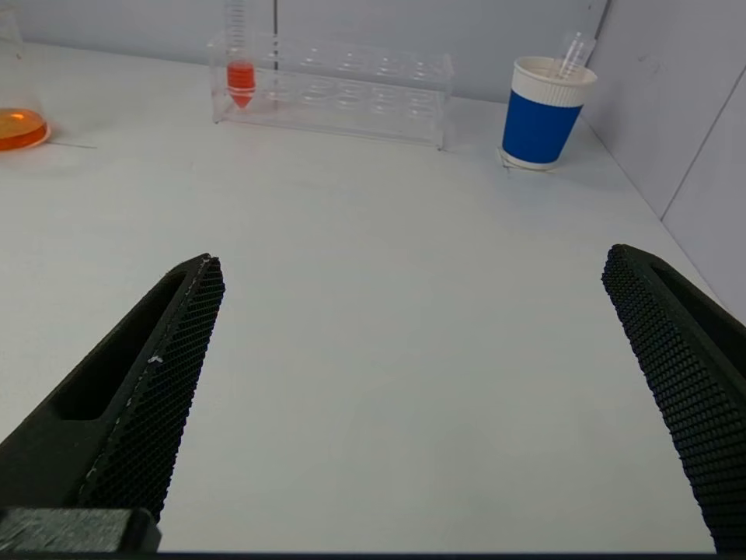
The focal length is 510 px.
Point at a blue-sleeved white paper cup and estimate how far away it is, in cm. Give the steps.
Pixel: (548, 98)
Opposite edges: (528, 168), (553, 78)
Size in the image = √((553 − 528)² + (168 − 78)²) = 93 px
Physical size ≈ 8.6 cm
Distance from the camera = focal length × physical size ÷ size in the image = 510 × 8.6 ÷ 93 = 47.2 cm
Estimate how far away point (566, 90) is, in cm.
44.6
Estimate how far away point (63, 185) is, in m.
0.390
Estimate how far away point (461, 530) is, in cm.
21.4
